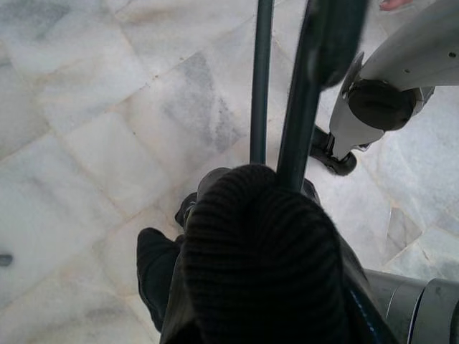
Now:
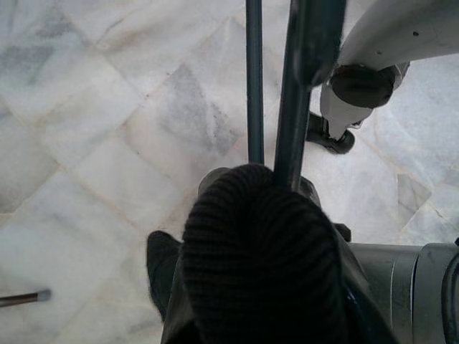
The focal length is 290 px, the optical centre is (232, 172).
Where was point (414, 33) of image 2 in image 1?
[450, 54]
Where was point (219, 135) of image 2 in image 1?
[221, 131]
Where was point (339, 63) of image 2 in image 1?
[361, 76]
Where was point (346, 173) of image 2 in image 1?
[340, 196]
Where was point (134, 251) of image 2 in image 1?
[109, 232]
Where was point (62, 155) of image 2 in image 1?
[55, 119]
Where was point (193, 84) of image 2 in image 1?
[205, 74]
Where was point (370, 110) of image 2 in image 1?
[382, 132]
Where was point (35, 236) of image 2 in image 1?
[8, 196]
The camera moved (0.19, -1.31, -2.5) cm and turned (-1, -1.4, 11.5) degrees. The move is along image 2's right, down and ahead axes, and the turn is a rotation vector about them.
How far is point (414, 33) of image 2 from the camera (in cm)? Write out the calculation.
In image 1: (450, 54)
Lens distortion: small
With the camera's turn undone = (450, 54) rotated by (1, 1.4, -11.5) degrees = (434, 3)
Parallax in y = 3 - 33 = -30 px
Pixels from centre = 3 - 172 = -169 px
Depth = (focal length * move down - pixels from centre * move ahead) / parallax = (290 * (-1.31) - (-169) * (-2.5)) / (-30) = (-379.9 - 422.5) / (-30) = -802.4 / (-30) = 26.7 cm
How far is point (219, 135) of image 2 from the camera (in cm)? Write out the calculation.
In image 1: (221, 131)
Lens distortion: small
With the camera's turn undone = (221, 131) rotated by (1, 1.4, -11.5) degrees = (220, 128)
Parallax in y = 128 - 135 = -7 px, too small to triangulate
Estimated depth: about 72.0 cm
